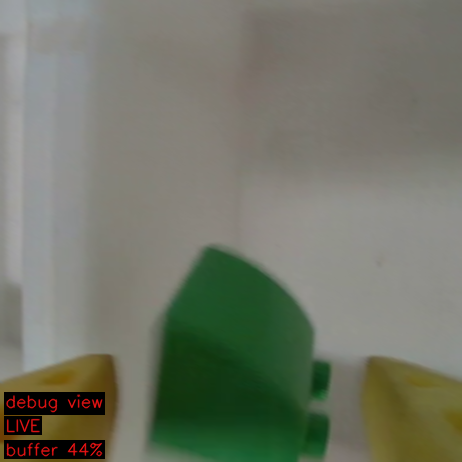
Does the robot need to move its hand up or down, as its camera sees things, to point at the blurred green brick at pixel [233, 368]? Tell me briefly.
Up from the camera's view.
